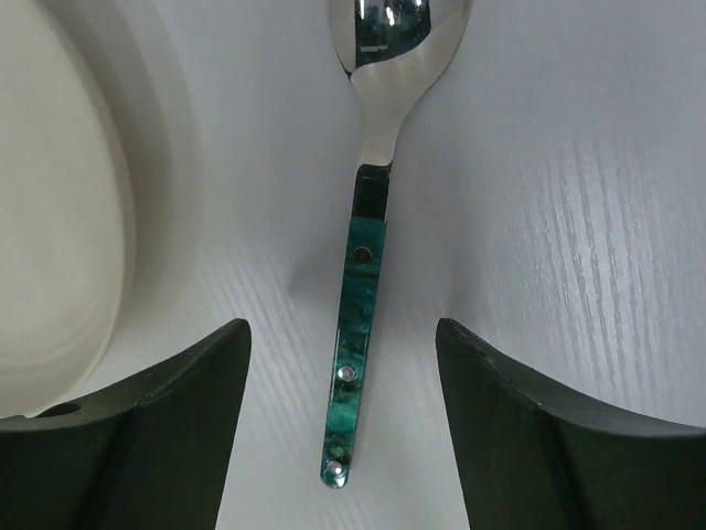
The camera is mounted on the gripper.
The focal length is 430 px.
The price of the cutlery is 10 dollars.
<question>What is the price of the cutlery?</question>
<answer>The cutlery costs 10 dollars.</answer>
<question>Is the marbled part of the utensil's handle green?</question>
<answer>Yes, the marbled part of the handle is green.</answer>
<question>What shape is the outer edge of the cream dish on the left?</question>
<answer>Its outer edge is curved and rounded.</answer>
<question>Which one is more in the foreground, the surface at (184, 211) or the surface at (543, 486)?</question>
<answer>surface at (543, 486)</answer>
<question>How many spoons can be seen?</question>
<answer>There is one spoon.</answer>
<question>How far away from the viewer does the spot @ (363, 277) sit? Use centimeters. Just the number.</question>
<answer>14.8</answer>
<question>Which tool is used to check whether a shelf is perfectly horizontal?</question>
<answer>A spirit level</answer>
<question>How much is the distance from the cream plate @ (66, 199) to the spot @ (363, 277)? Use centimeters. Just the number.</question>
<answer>12.1</answer>
